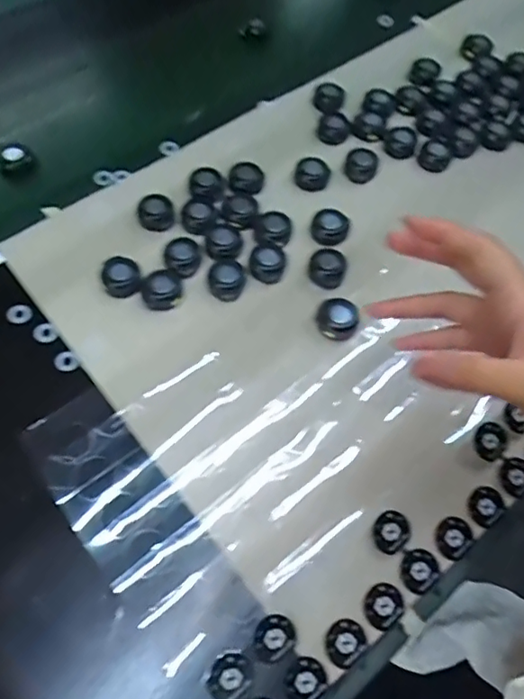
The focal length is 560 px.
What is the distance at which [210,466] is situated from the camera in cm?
34.5

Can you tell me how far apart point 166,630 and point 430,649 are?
23.3 cm

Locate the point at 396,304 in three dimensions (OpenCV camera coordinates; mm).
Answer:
(75, -25, 312)

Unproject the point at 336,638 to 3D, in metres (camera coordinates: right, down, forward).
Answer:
(0.040, 0.157, 0.303)

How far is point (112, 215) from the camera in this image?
0.431m

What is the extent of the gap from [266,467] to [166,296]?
13.9 cm

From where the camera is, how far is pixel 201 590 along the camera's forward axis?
0.313 metres

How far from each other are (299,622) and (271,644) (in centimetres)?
1.9

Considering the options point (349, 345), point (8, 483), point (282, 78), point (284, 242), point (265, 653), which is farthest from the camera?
point (282, 78)

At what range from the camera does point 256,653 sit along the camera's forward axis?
29.3 cm

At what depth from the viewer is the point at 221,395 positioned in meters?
0.369

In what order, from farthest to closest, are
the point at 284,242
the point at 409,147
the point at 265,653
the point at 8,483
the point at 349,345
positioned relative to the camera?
the point at 409,147 > the point at 284,242 > the point at 349,345 > the point at 8,483 > the point at 265,653

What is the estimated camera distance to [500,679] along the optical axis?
358 mm

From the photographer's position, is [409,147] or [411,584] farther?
[409,147]

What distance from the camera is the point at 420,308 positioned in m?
0.306

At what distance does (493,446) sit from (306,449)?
117mm

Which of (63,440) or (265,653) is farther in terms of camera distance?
(63,440)

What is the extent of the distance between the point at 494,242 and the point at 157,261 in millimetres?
240

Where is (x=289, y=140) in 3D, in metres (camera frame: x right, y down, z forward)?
(0.023, -0.175, 0.469)

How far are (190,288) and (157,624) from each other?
0.720 ft

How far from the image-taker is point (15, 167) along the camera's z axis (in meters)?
0.471

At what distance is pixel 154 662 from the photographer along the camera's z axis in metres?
0.293

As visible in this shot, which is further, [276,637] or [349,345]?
[349,345]
